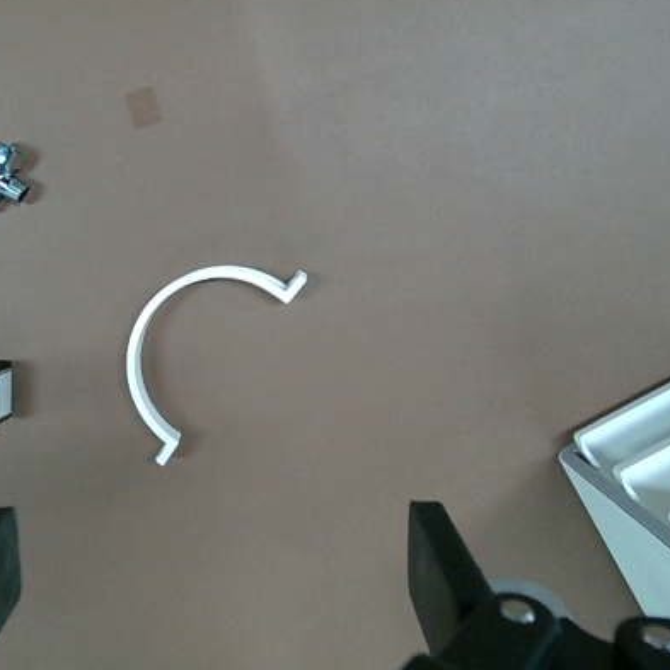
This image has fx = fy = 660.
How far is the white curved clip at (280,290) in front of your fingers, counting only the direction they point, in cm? approximately 37 cm
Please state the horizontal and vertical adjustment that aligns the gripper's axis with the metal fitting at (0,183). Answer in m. left 0.20 m / up 0.10 m
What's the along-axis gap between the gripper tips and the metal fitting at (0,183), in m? approximately 0.38 m
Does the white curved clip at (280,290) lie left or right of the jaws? right
